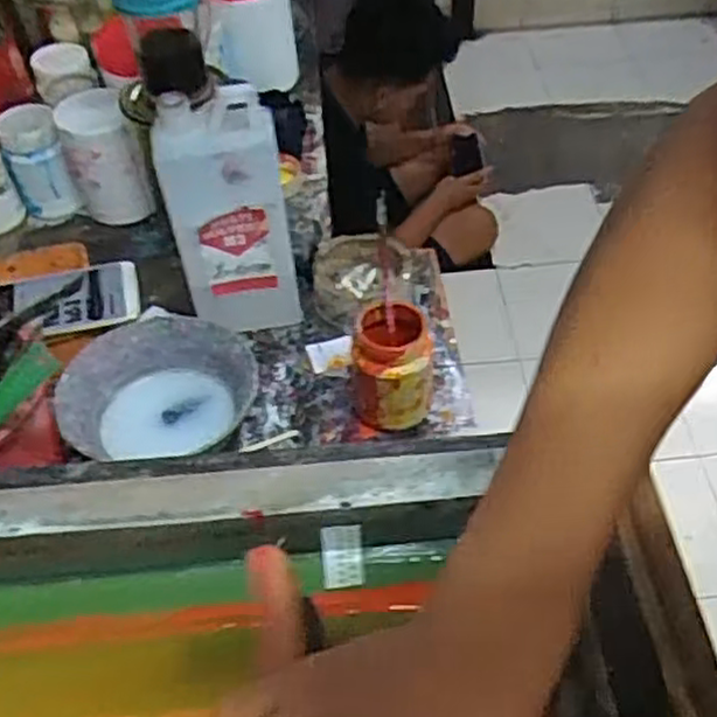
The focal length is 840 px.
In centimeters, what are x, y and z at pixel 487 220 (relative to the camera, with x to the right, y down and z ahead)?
(31.6, -32.4, 206.0)

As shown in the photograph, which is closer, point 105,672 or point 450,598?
point 450,598

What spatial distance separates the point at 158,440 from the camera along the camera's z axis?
698mm

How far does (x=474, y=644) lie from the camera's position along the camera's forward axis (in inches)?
11.41

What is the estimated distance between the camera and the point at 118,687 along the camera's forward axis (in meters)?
0.413

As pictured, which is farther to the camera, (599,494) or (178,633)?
(178,633)

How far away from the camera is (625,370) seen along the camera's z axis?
31.9cm

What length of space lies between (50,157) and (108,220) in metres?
0.087

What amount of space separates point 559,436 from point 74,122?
702 millimetres

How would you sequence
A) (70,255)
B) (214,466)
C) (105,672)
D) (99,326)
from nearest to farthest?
(105,672)
(214,466)
(99,326)
(70,255)

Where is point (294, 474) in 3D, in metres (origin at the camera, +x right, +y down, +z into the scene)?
(-0.033, 0.064, 0.449)

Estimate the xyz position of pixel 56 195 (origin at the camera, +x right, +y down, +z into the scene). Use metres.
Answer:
(-0.319, -0.168, 0.933)

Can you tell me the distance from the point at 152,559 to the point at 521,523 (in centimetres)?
23.3

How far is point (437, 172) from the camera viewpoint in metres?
2.209

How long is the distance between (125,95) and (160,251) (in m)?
0.159

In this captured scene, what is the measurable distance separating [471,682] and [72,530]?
238 mm

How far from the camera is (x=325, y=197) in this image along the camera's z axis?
948mm

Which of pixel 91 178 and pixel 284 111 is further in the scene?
pixel 284 111

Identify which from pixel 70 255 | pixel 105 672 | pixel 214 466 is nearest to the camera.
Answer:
pixel 105 672

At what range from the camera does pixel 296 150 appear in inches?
39.84

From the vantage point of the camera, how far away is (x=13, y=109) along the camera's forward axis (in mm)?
892

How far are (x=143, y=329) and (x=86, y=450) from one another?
129mm

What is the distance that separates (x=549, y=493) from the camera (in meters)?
0.306
